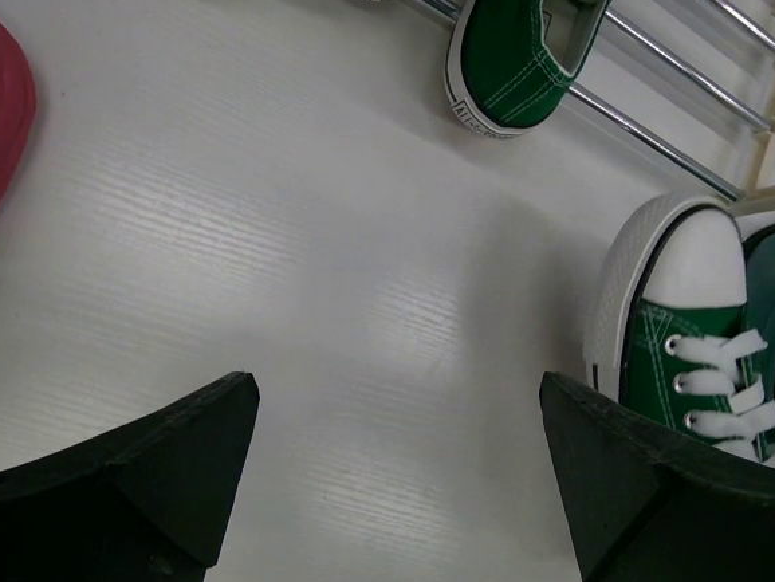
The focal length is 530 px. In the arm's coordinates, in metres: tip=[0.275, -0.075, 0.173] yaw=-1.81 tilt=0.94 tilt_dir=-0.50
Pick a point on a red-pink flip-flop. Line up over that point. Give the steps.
Red-pink flip-flop: pixel (10, 90)
Where the gripper would land: (314, 354)
Error right in the image ≈ -0.139 m
Error up in the image ≈ 0.123 m
Image right, in the arm's axes = (cos(yaw), sin(yaw)) = (cos(-1.81), sin(-1.81)) = (-0.237, -0.972)
Image up, in the arm's axes = (-sin(yaw), cos(yaw)) = (0.972, -0.237)
Move = error right · image right + error up · image up = -0.139 · (-0.237, -0.972) + 0.123 · (0.972, -0.237) = (0.152, 0.106) m
Goal = tip + move = (0.275, -0.075) + (0.152, 0.106) = (0.427, 0.031) m
Length of the move = √(0.152² + 0.106²) = 0.185 m
Lined up before moving (within 0.02 m)? 0.185 ≥ 0.02, so no
